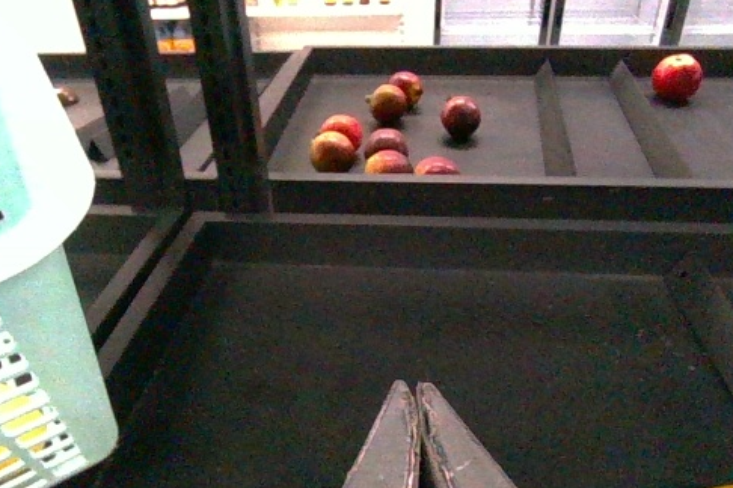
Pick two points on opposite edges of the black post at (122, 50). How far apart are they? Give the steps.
Real size: about 8.8 cm
Opposite edges: (90, 60), (155, 41)
Apparent size = sqrt((155 - 90)^2 + (60 - 41)^2) = 68 px
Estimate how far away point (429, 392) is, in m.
0.09
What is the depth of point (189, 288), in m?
0.80
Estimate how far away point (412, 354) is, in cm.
71.1
